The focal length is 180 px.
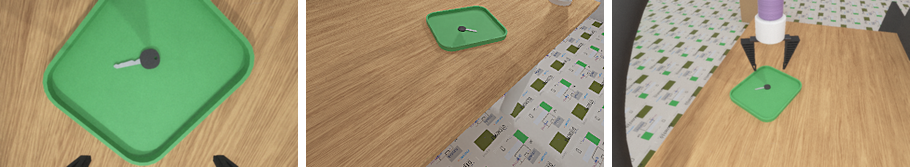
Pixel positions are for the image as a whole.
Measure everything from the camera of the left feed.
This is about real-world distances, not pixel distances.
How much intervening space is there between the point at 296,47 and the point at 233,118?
115 millimetres

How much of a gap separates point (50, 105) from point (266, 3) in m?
0.30

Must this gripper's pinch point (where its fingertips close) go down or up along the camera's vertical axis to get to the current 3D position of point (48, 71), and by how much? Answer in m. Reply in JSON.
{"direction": "up", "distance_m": 0.061}

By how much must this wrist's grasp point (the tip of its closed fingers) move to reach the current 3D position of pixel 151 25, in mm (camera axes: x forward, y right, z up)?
(98, 1, 116)

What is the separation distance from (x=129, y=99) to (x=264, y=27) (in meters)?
0.19

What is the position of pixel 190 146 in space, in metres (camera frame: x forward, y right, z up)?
(0.249, 0.059, -0.089)

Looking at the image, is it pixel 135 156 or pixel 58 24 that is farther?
pixel 135 156

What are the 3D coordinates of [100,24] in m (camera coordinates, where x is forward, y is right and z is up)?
(0.210, -0.057, 0.071)

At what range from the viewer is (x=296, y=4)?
0.670 feet

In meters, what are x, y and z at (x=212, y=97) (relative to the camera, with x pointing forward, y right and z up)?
(0.229, 0.082, -0.018)

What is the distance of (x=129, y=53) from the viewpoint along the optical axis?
8.55 inches

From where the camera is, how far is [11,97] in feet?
0.77

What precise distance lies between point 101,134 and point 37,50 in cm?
13.6

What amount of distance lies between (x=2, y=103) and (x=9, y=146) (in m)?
0.07

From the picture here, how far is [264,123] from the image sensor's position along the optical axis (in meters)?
0.24

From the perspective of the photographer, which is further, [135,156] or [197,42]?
[135,156]

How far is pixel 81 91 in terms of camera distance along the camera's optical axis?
229 millimetres

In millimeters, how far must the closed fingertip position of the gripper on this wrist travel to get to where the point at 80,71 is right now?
156

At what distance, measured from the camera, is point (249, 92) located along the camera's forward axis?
230mm

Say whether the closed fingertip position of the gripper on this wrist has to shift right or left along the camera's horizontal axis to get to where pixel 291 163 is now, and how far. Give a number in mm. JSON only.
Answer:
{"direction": "right", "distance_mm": 203}

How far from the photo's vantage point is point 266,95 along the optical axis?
230 mm

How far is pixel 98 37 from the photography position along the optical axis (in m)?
0.21

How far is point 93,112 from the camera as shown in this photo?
0.24 metres

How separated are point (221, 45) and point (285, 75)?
9.4 cm
